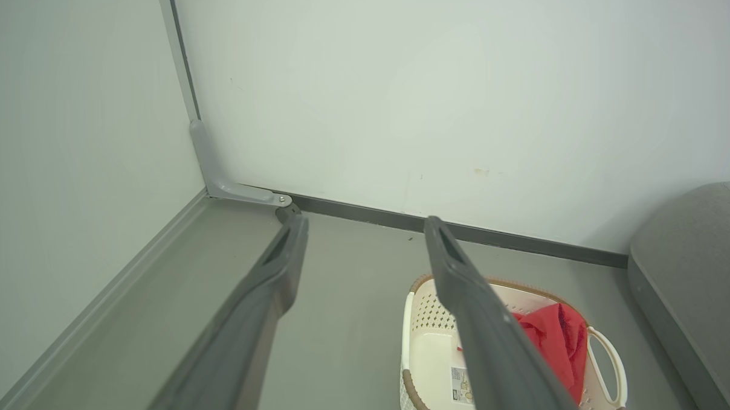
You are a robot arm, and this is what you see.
<question>Please tell me the depth of pixel (449, 51) as seen from the camera. Roughly is fine.</question>
<answer>21 in</answer>
<question>what is distance of pixel (652, 336) to the camera
Roughly is fine.</question>
<answer>23 in</answer>
<question>distance from pixel (60, 234) to pixel (449, 51)? Roughly is fine.</question>
<answer>27 in</answer>
<question>Depth comparison between pixel (428, 323) and pixel (60, 234): which is farther?</question>
<answer>pixel (428, 323)</answer>
<question>Compared with pixel (607, 274), is pixel (563, 113) farther from the camera? Answer yes or no.</question>
<answer>no</answer>
<question>Estimate how far from the lens pixel (483, 156) is. Roughly is fine.</question>
<answer>25 in</answer>
